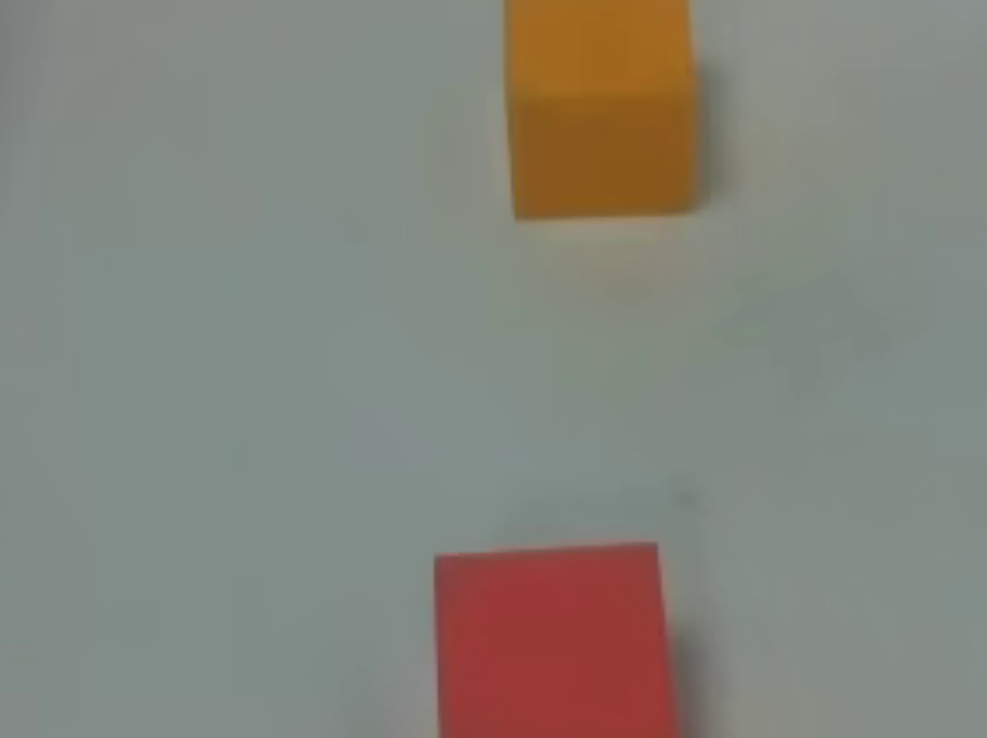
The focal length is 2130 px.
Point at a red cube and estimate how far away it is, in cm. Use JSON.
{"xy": [558, 694], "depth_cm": 34.5}
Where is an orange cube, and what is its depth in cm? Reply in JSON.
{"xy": [600, 89], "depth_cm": 42.8}
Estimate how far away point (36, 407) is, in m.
0.427
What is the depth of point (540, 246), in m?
0.455
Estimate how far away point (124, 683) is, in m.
0.389
